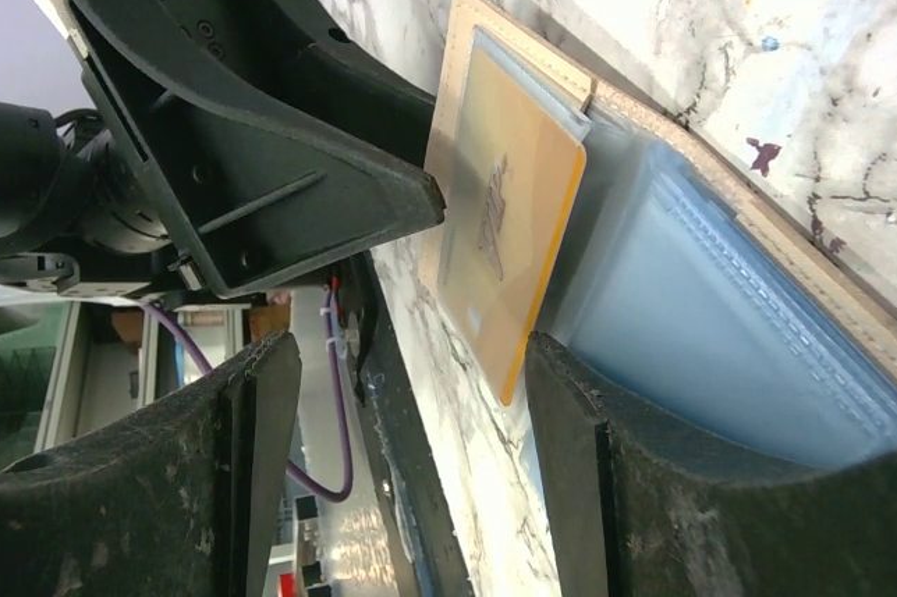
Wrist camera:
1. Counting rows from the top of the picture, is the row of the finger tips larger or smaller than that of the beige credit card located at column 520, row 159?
larger
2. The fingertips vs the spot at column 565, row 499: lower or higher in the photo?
higher
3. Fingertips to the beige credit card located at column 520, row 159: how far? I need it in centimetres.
5.2 cm
